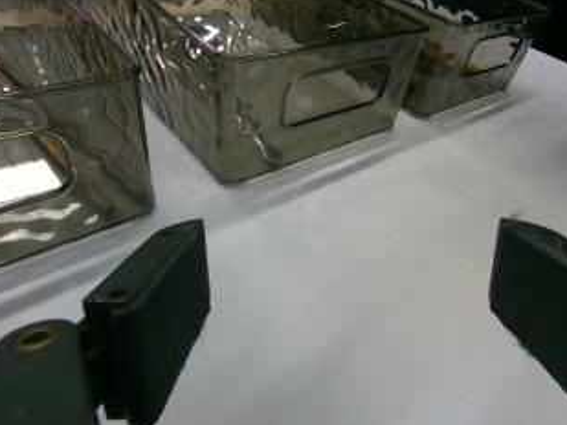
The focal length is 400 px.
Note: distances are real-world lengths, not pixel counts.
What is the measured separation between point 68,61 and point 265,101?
133 mm

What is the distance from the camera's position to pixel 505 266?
8.9 cm

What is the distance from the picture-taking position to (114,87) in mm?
156

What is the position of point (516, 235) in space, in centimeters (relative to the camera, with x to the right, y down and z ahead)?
(5.2, 0.5, 8.5)

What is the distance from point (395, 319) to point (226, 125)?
125 millimetres

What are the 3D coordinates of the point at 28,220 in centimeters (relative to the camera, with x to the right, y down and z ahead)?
(-10.3, 0.3, 17.0)

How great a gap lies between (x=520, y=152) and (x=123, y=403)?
32.5 centimetres

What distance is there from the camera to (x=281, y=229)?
8.39 inches

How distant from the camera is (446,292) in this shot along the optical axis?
7.57 inches

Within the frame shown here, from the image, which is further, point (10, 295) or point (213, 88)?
point (213, 88)

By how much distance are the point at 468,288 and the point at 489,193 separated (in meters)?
0.09

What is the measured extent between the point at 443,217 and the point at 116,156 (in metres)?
0.18

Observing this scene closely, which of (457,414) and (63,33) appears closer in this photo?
(457,414)

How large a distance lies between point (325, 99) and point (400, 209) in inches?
3.16

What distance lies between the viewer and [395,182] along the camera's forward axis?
0.25 meters

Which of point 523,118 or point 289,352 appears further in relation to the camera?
point 523,118

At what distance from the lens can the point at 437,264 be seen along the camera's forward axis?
206 millimetres

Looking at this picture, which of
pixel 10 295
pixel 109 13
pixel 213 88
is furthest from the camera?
pixel 109 13

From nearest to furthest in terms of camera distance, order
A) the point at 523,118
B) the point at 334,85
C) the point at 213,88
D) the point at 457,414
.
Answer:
the point at 457,414, the point at 213,88, the point at 334,85, the point at 523,118

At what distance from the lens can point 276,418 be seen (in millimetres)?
144

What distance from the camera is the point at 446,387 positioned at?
157mm

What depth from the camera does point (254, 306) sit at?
0.581 feet

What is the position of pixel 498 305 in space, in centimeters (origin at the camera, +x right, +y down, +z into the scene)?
(5.3, 2.3, 9.3)
